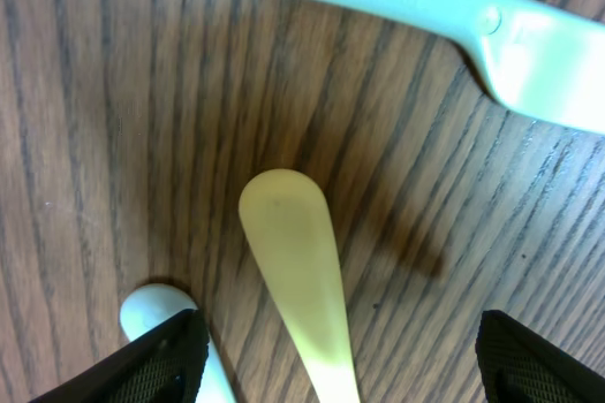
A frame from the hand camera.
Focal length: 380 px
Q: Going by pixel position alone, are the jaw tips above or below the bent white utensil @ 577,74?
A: In the photo, the jaw tips are below the bent white utensil @ 577,74.
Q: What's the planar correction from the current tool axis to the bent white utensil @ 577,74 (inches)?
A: Move the gripper 2.1 in right and 2.4 in up.
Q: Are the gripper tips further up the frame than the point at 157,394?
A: Yes.
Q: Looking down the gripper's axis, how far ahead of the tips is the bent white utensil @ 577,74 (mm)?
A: Approx. 14 mm.
